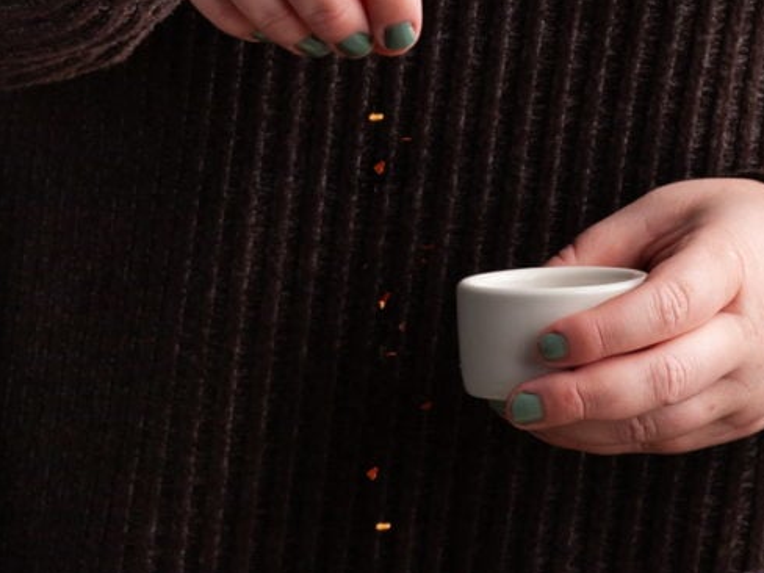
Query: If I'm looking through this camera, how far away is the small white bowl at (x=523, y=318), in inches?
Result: 52.4 in
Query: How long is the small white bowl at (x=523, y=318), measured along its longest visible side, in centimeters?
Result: 7.1 cm
